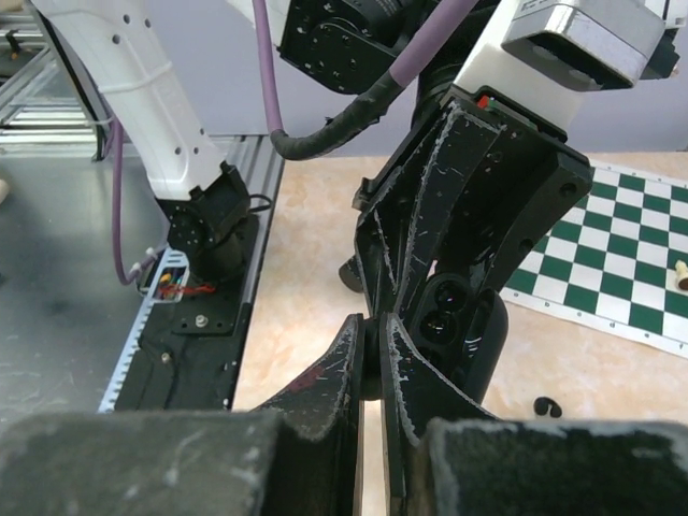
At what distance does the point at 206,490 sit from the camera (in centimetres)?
3.2

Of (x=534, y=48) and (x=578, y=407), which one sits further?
(x=578, y=407)

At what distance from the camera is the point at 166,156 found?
0.450 m

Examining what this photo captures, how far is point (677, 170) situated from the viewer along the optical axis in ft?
2.237

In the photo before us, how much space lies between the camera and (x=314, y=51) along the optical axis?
278 mm

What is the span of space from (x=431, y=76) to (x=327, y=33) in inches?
2.53

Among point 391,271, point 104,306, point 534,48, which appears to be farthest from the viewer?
point 104,306

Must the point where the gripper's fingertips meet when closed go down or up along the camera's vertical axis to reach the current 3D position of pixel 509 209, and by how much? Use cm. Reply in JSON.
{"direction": "up", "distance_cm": 4.4}

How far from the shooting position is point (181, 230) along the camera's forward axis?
20.04 inches

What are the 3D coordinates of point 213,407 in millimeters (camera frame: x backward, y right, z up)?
(-480, -130, -151)

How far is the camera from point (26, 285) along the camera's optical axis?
2.013 feet

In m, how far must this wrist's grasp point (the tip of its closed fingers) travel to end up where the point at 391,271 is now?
0.074

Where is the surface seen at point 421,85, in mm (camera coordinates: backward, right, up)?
(-271, 46, 102)

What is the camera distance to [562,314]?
1.702 feet

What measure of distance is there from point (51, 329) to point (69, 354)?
50mm

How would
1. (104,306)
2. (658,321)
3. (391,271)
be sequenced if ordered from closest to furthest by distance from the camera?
(391,271), (658,321), (104,306)

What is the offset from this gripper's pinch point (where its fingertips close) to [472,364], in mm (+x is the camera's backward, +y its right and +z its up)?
(-35, 41, -22)

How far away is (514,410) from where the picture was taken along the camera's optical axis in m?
0.449

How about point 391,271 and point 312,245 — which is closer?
point 391,271

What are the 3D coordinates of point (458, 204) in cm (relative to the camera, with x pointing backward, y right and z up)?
(-23.1, 5.8, 2.7)

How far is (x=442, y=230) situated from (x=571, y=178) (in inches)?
2.35

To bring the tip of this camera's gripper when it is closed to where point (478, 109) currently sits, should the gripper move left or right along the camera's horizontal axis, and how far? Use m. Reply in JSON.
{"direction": "right", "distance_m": 0.044}

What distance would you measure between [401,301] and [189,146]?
0.329 metres

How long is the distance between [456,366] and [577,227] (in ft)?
1.672

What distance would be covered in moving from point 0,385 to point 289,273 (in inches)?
12.67

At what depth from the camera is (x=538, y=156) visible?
20.0 cm
